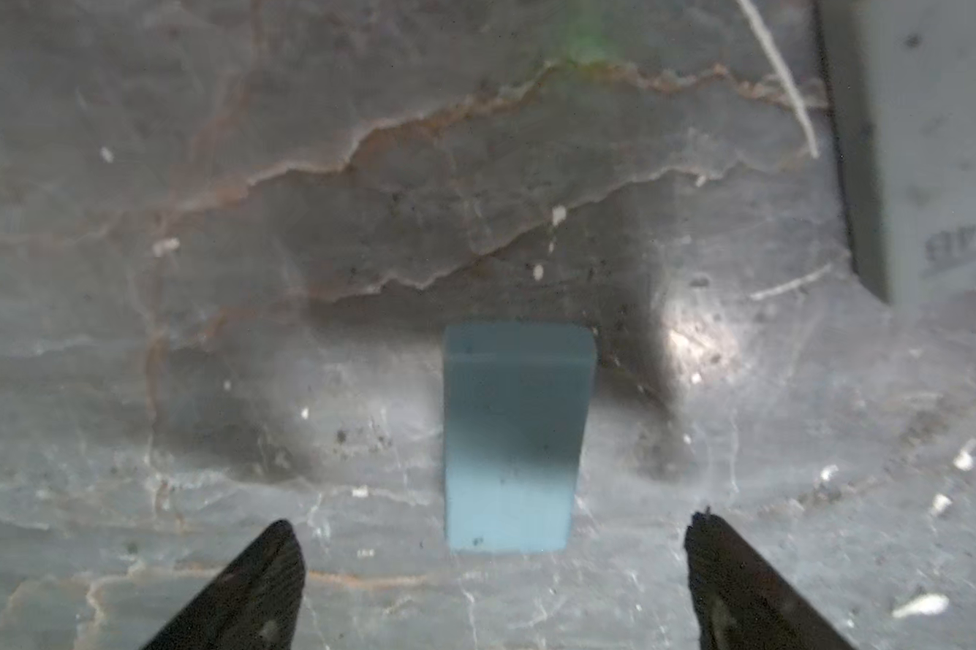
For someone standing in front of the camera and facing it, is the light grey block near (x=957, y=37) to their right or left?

left

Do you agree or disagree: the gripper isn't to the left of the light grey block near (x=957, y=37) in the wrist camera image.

disagree

